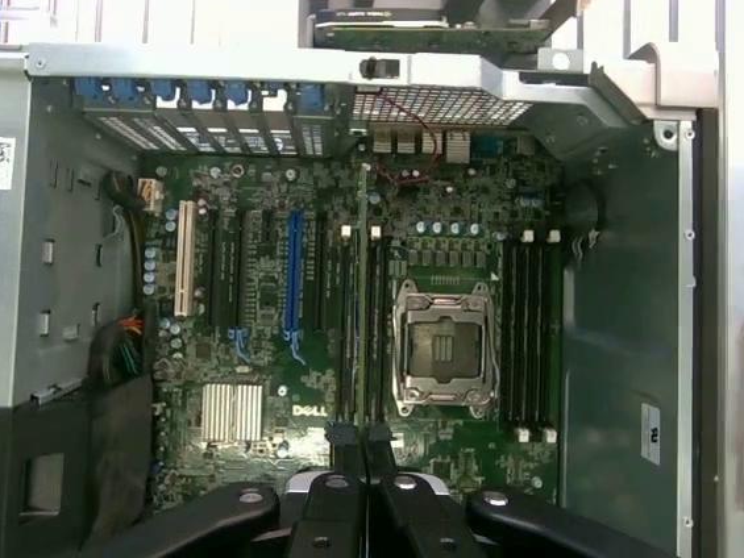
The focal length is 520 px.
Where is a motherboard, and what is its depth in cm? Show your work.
Position in the image: (339, 300)
Endpoints: (159, 323), (560, 314)
Size in pixels = sqrt((560 - 159)^2 + (323 - 314)^2) = 401 px
Real size ≈ 30.7 cm
Depth = focal length * real size / size in pixels = 520 * 30.7 / 401 = 39.8 cm
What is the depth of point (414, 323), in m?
0.39
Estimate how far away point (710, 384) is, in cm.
24.8
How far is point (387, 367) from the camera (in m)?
0.40
